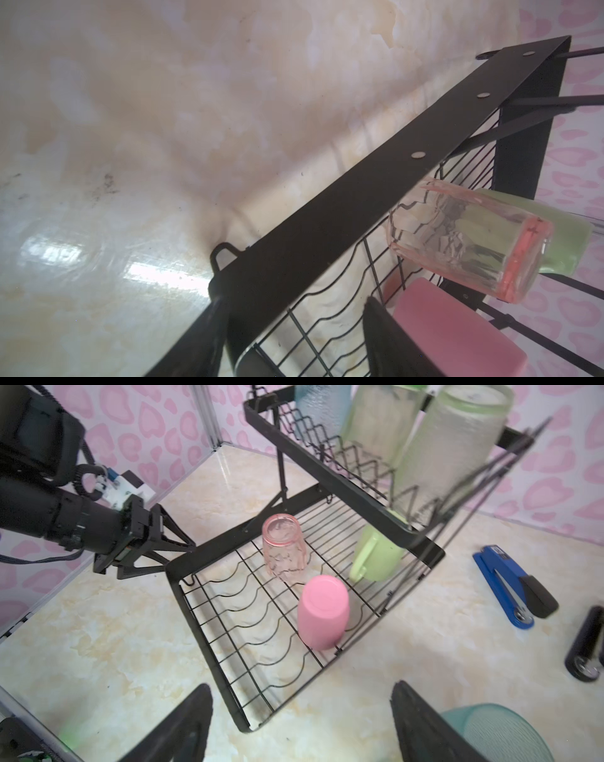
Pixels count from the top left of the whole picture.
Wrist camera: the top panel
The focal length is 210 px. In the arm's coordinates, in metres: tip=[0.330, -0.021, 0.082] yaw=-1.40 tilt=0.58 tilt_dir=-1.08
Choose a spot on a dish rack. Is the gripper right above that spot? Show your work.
Dish rack: at (343, 209)
Where the gripper would land: (237, 235)
Error right in the picture ≈ 0.047 m
Error up in the picture ≈ 0.029 m
Picture right, in the arm's axes = (cos(yaw), sin(yaw)) = (cos(-1.40), sin(-1.40)) = (0.170, -0.985)
Picture up, in the arm's axes = (-sin(yaw), cos(yaw)) = (0.985, 0.170)
Move = error right · picture right + error up · picture up = 0.047 · (0.170, -0.985) + 0.029 · (0.985, 0.170) = (0.037, -0.041) m
New position = tip + move = (0.330, -0.021) + (0.037, -0.041) = (0.367, -0.062) m
Length of the move = √(0.037² + (-0.041)²) = 0.055 m
Lined up (within 0.02 m)? 0.055 ≥ 0.02, so no
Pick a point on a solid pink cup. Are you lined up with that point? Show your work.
Solid pink cup: at (458, 329)
Where the gripper would land: (237, 235)
Error right in the picture ≈ 0.199 m
Error up in the picture ≈ -0.119 m
Picture right, in the arm's axes = (cos(yaw), sin(yaw)) = (cos(-1.40), sin(-1.40)) = (0.170, -0.985)
Picture up, in the arm's axes = (-sin(yaw), cos(yaw)) = (0.985, 0.170)
Move = error right · picture right + error up · picture up = 0.199 · (0.170, -0.985) + (-0.119) · (0.985, 0.170) = (-0.083, -0.216) m
New position = tip + move = (0.330, -0.021) + (-0.083, -0.216) = (0.247, -0.237) m
Length of the move = √((-0.083)² + (-0.216)²) = 0.231 m
Lined up (within 0.02 m)? 0.231 ≥ 0.02, so no
